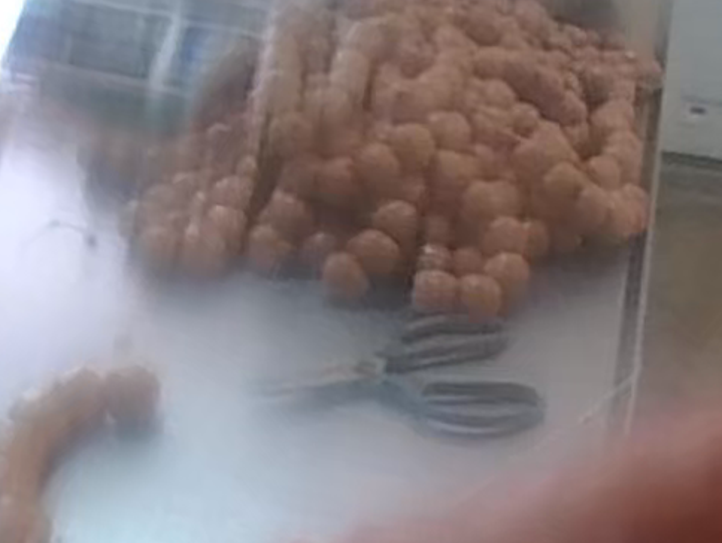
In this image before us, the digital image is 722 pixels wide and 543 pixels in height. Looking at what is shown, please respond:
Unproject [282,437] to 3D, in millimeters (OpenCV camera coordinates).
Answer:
(-50, 107, 697)

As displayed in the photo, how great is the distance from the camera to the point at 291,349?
784 millimetres

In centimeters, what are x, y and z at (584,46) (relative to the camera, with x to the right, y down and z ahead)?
(23.0, -22.9, 114.0)

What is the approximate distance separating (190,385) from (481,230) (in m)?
0.264

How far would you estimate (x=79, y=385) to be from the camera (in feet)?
2.266

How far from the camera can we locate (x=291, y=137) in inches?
34.03

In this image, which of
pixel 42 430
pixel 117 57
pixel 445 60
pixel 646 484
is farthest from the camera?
pixel 117 57

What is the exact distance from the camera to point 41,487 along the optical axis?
25.03 inches

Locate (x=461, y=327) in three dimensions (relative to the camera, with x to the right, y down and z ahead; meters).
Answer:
(0.074, 0.041, 0.796)

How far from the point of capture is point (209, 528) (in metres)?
0.634

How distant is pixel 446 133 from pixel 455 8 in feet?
0.663

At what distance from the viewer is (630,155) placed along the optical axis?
0.984m

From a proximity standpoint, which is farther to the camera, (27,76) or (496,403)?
(27,76)

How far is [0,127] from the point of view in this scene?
1.118 m

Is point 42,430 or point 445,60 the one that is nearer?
point 42,430

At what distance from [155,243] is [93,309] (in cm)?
6.9

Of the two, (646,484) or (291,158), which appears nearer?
(646,484)

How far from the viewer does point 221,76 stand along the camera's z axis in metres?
0.949

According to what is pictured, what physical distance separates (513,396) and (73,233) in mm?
396

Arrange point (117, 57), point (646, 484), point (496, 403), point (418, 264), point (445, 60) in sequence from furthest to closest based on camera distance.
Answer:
point (117, 57) → point (445, 60) → point (418, 264) → point (496, 403) → point (646, 484)

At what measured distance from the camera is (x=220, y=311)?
0.817m

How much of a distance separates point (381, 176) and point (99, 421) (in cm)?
29.2

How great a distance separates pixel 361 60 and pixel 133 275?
0.817 feet
